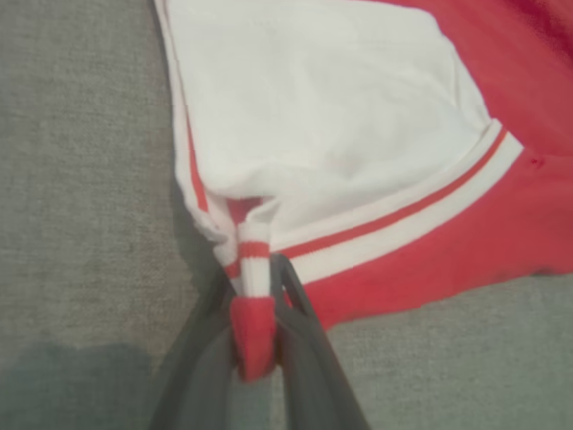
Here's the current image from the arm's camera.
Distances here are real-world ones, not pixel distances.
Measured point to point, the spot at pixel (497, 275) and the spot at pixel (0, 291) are 6.9 in apart.
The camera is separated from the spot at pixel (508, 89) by 7.0 in.
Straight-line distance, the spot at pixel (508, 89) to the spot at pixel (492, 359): 5.1 in.
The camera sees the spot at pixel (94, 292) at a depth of 3.5 in.
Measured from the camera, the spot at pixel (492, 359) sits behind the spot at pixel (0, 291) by 2.4 in.
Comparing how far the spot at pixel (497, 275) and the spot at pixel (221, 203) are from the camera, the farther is the spot at pixel (497, 275).
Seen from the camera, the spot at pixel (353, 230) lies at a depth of 4.7 in.
